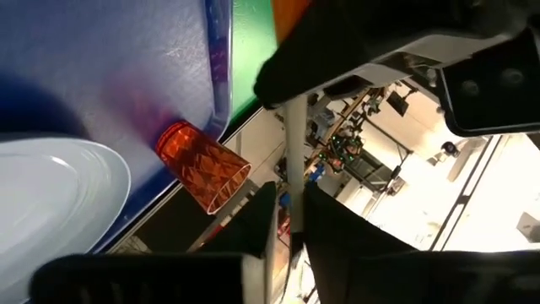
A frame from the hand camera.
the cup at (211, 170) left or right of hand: Left.
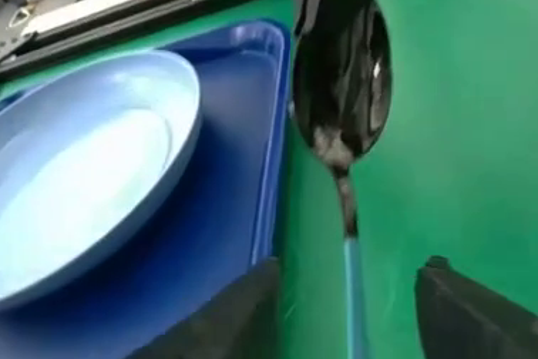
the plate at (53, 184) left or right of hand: Left.
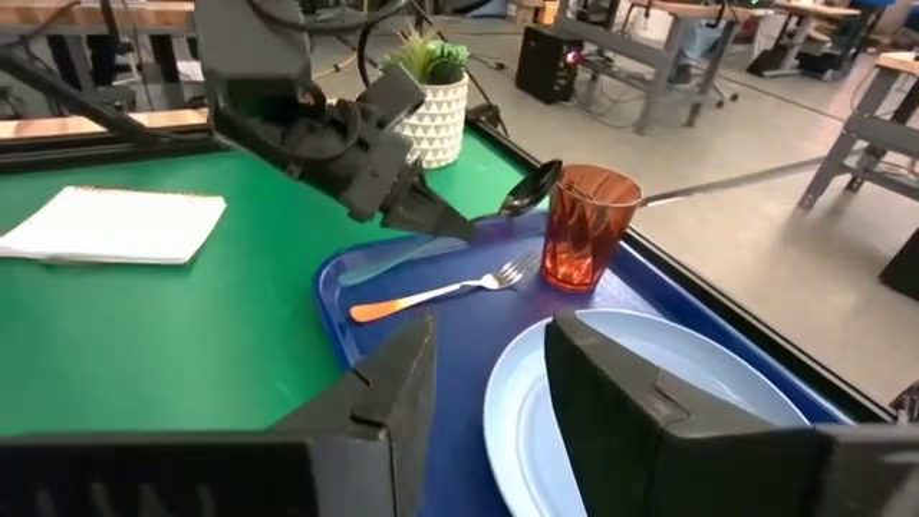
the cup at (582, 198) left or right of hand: Right.
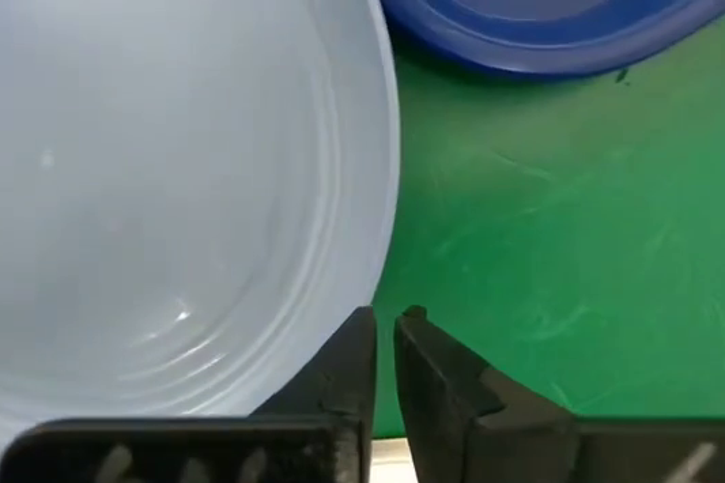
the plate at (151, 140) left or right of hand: Left.
